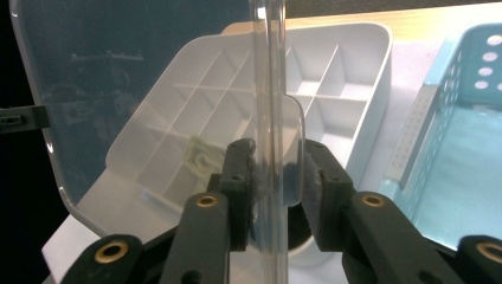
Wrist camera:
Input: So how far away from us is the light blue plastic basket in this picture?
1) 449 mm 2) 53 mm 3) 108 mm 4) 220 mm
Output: 4
